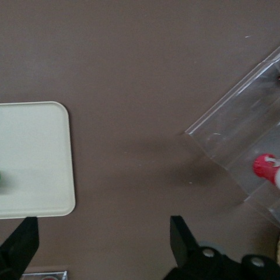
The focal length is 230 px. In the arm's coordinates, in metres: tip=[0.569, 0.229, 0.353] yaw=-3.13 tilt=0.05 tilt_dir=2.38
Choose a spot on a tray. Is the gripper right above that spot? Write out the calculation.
Tray: pixel (29, 146)
Where the gripper would land: (109, 137)
Gap right in the picture ≈ -0.181 m
Gap up in the picture ≈ -0.014 m
Picture right, in the arm's axes = (cos(yaw), sin(yaw)) = (cos(-3.13), sin(-3.13)) = (-1.000, -0.012)
Picture up, in the arm's axes = (-sin(yaw), cos(yaw)) = (0.012, -1.000)
Move = gap right × picture right + gap up × picture up = -0.181 × (-1.000, -0.012) + (-0.014) × (0.012, -1.000) = (0.181, 0.016) m
New position = tip + move = (0.569, 0.229) + (0.181, 0.016) = (0.750, 0.245) m
Distance to move = √(0.181² + 0.016²) = 0.182 m
Lined up (within 0.02 m)? 0.182 ≥ 0.02, so no
